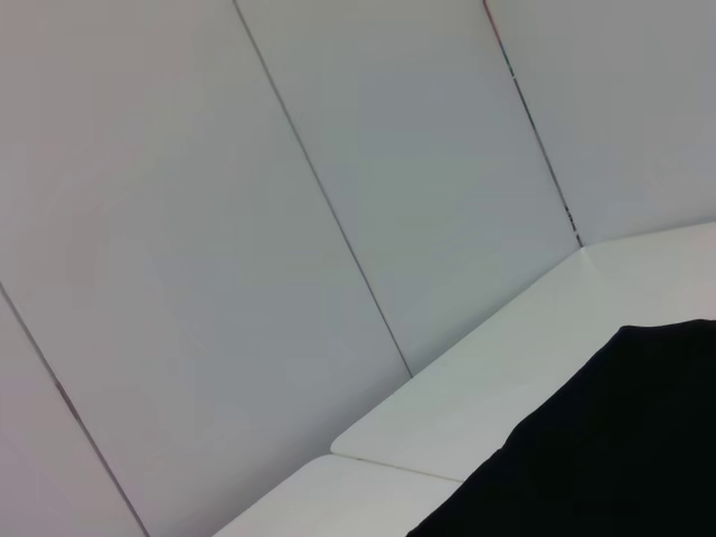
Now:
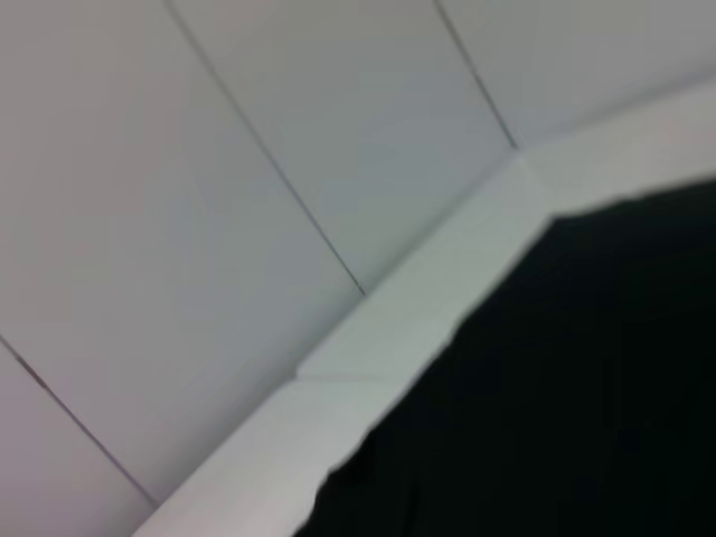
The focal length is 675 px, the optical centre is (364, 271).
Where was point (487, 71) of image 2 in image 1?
[565, 167]
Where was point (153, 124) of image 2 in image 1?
[231, 176]
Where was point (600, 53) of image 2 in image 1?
[687, 166]
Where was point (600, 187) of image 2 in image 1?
[677, 305]
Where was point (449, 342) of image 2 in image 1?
[501, 448]
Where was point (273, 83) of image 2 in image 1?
[352, 151]
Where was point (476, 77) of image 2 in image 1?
[552, 171]
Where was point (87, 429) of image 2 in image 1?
[111, 472]
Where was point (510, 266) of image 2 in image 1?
[574, 375]
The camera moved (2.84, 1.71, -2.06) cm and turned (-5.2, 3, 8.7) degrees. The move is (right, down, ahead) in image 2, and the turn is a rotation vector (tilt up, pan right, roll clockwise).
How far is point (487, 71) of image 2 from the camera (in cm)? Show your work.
Same point in image 1: (565, 167)
Lens distortion: small
Without the rotation = (565, 167) rotated by (5.2, -3, -8.7) degrees = (508, 78)
Disparity in x = 508 - 487 = 21 px
Pixels from centre = 508 - 364 = 144 px
Depth = (focal length * move right - pixels from centre * move ahead) / disparity = (675 * 2.84 - 144 * (-2.06)) / 21 = (1917 - (-296.64)) / 21 = 2213.64 / 21 = 105.4 cm
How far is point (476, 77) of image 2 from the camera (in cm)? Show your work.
Same point in image 1: (552, 171)
Lens distortion: small
Without the rotation = (552, 171) rotated by (5.2, -3, -8.7) degrees = (496, 84)
Disparity in x = 496 - 476 = 20 px
Pixels from centre = 496 - 364 = 132 px
Depth = (focal length * move right - pixels from centre * move ahead) / disparity = (675 * 2.84 - 132 * (-2.06)) / 20 = (1917 - (-271.92)) / 20 = 2188.92 / 20 = 109.4 cm
